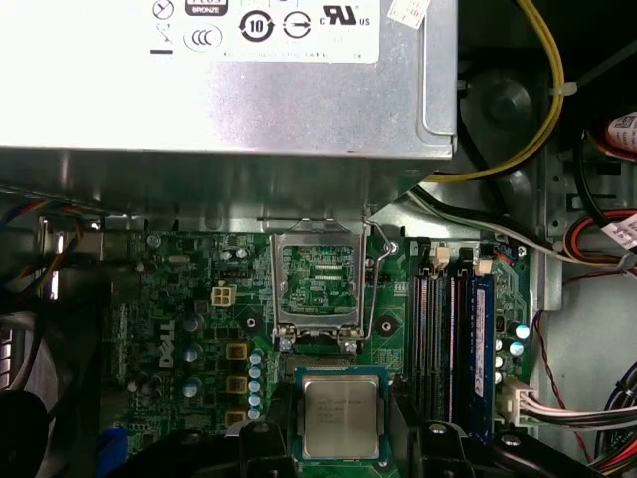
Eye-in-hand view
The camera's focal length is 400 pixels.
Relative to the camera, the spot at (19, 64) sits at a depth of 7.9 cm.
In this image, the depth of the spot at (17, 64) is roughly 7.9 cm.
The range from the camera to the spot at (515, 368) is 21.7 cm.
